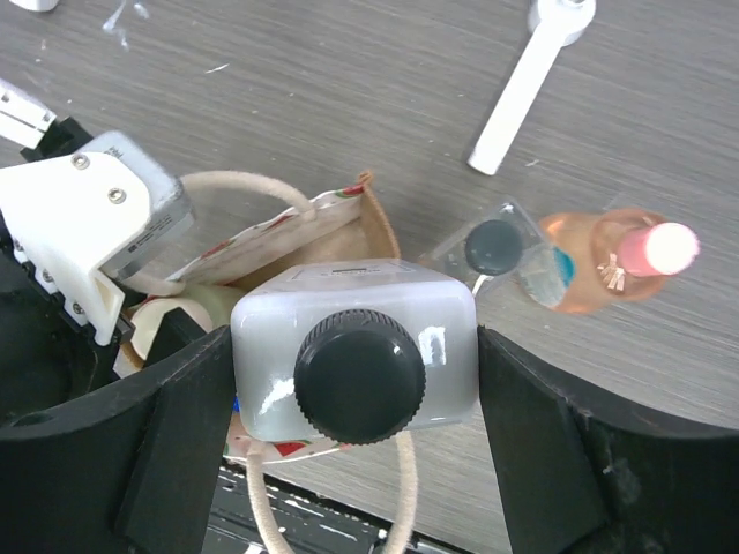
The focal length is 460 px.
1. Please tell me whether pixel (241,414) or pixel (527,62) is farther from the camera.
pixel (527,62)
2. Give me the difference in range between pixel (614,166) and pixel (613,509), the first being farther. Roughly is fine.
about 40 centimetres
3. please estimate depth for pixel (468,454)
Roughly is fine.
about 46 centimetres
4. Tell me the distance from the camera to pixel (389,159). Roughly is fine.
about 47 centimetres
5. Find the distance between pixel (201,151) and the camera. Roughly is fine.
about 47 centimetres
6. Give the 3D distance separating pixel (613,509) and pixel (468,454). Roughly is fine.
about 42 centimetres
